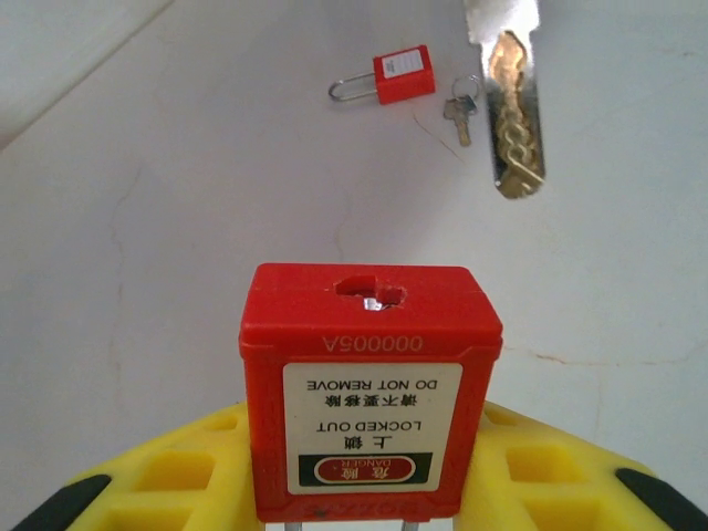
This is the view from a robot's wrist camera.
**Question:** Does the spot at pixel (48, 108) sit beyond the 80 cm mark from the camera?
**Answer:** No

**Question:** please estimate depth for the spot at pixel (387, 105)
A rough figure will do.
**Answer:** 35 cm

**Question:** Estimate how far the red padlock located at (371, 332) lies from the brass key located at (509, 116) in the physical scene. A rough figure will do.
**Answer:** 29 cm

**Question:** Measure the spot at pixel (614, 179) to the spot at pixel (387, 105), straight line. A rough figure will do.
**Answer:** 18 cm

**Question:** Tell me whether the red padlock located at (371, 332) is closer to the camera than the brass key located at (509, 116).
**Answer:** Yes

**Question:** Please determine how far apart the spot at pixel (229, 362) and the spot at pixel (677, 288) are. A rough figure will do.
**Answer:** 25 cm

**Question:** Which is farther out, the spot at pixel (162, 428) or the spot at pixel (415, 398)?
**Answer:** The spot at pixel (162, 428)

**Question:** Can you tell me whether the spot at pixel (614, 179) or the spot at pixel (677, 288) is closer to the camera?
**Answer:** The spot at pixel (677, 288)

